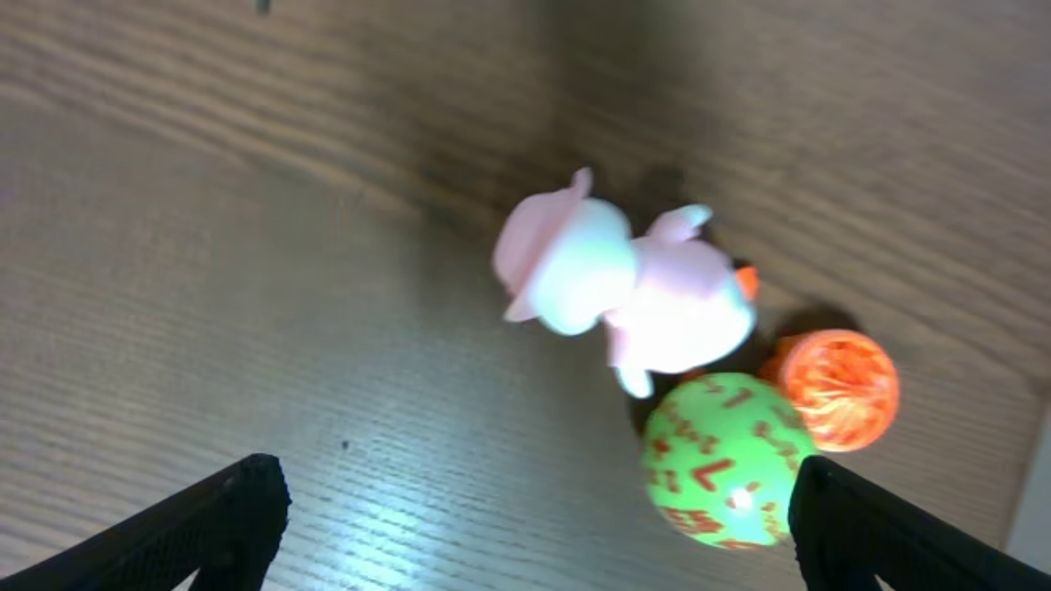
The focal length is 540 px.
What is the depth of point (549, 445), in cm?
23.8
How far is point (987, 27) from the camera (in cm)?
26.3
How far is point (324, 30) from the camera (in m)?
0.23
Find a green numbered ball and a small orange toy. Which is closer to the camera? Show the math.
Green numbered ball: at (728, 437), depth ≈ 18.5 cm
Small orange toy: at (830, 368), depth ≈ 22.4 cm
Compare the depths: 18.5 < 22.4
Answer: green numbered ball
